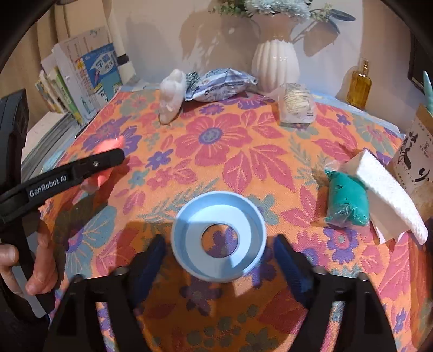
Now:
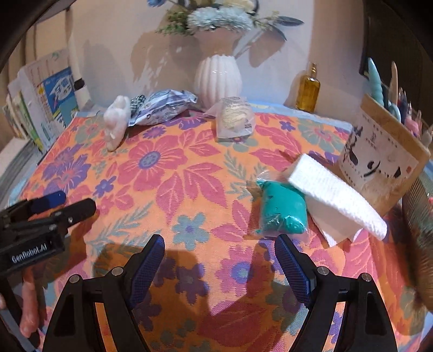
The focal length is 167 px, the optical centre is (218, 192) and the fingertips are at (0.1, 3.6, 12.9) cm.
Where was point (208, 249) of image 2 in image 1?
[278, 232]
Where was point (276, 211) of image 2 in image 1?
[345, 201]
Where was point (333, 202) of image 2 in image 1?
[391, 200]
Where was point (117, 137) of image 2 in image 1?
[173, 109]
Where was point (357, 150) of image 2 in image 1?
[411, 155]
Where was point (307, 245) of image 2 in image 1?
[362, 239]
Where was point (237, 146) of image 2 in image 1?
[299, 132]
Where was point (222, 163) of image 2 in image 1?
[287, 147]
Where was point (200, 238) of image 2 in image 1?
[270, 221]
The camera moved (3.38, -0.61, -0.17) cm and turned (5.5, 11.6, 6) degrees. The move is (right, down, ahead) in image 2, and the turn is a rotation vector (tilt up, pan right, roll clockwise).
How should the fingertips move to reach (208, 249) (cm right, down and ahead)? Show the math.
In image 1: (278, 232)
Lens distortion: too large to triangulate
Depth: about 13.1 cm
Right of the camera: about -0.8 cm
Down from the camera: about 4.7 cm
Offset = (right, down, depth) - fingertips = (-0.8, 4.7, 13.1) - (0.1, 3.6, 12.9) = (-0.9, 1.1, 0.2) cm
Would closing now pinch that exact spot? maybe
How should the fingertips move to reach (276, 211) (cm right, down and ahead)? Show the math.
In image 1: (345, 201)
Lens distortion: too large to triangulate
Depth: about 12.1 cm
Right of the camera: about 4.4 cm
Down from the camera: about 1.5 cm
Offset = (right, down, depth) - fingertips = (4.4, 1.5, 12.1) - (0.1, 3.6, 12.9) = (4.3, -2.1, -0.8) cm
Would closing now pinch that exact spot? no
